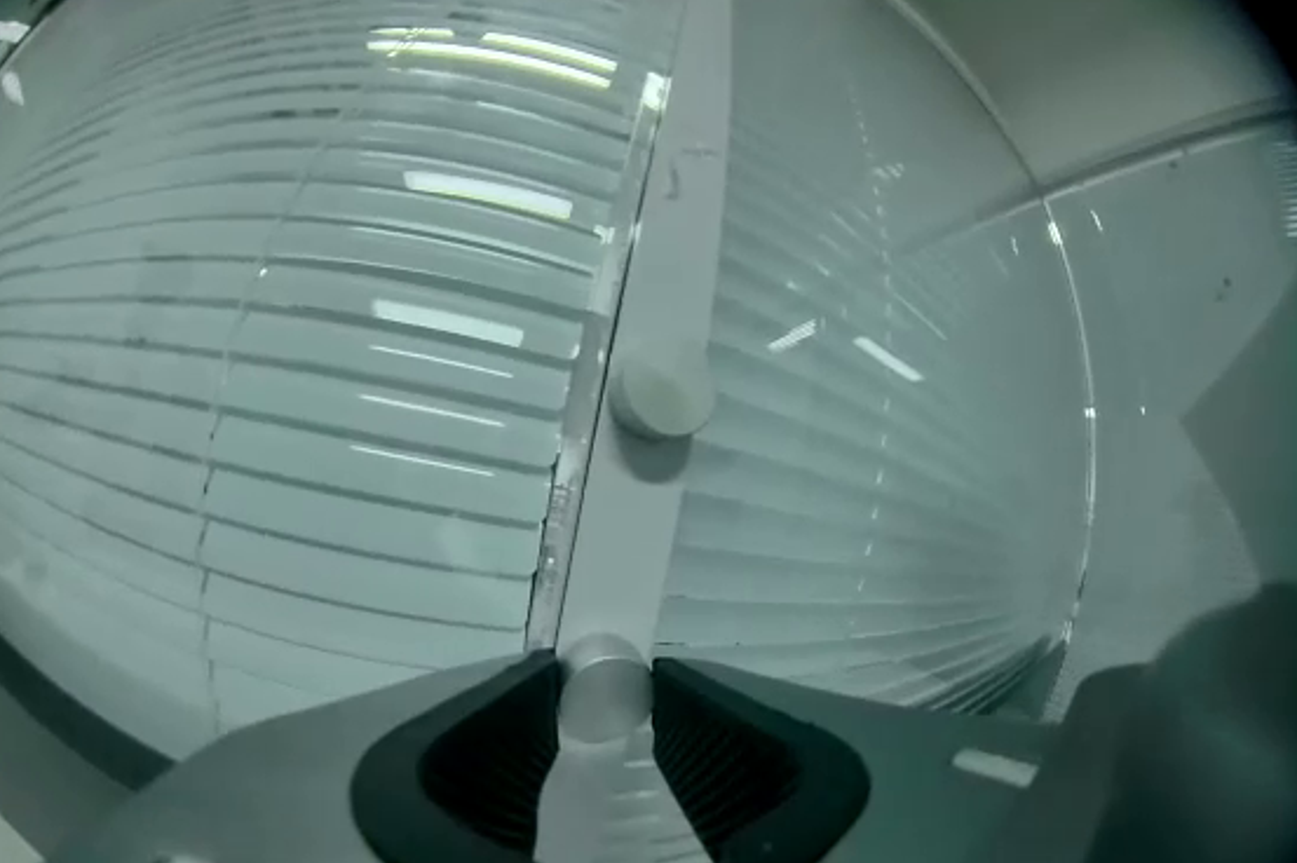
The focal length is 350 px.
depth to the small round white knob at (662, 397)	10 cm.
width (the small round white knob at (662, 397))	3 cm.
